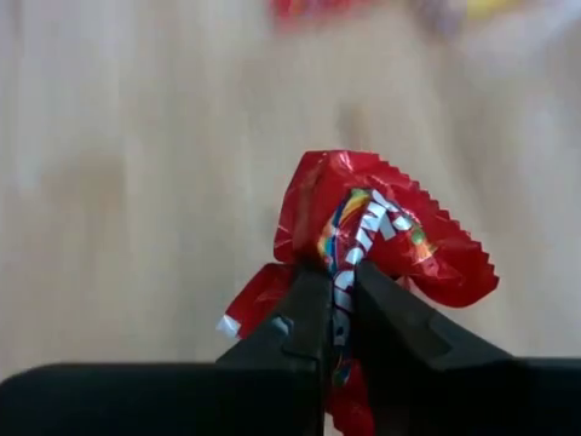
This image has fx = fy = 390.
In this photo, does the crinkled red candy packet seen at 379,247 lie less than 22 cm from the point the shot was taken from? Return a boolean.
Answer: true
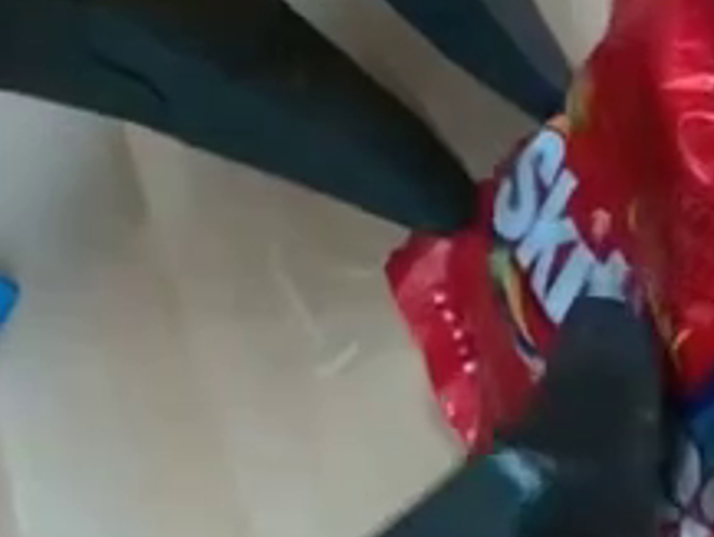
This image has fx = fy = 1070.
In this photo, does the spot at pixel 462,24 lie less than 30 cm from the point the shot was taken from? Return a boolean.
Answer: true
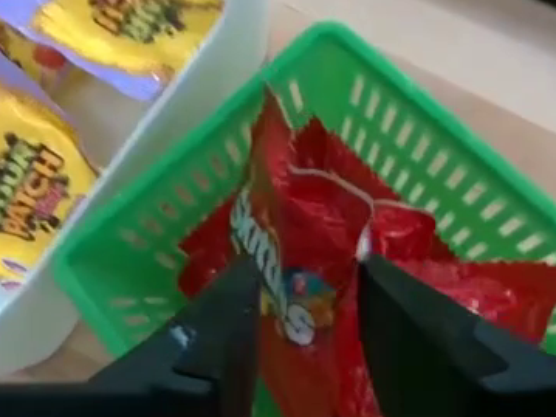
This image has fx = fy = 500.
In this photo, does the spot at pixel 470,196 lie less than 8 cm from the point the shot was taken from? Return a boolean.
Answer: false
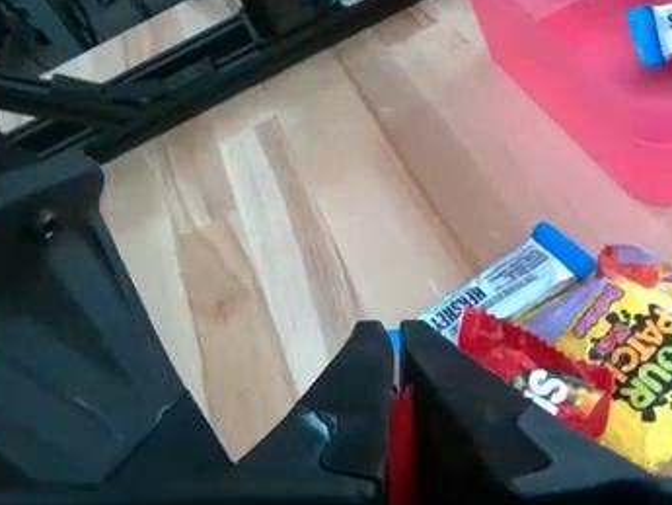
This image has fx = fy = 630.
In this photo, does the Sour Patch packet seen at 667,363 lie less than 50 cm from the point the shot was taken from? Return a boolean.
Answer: true
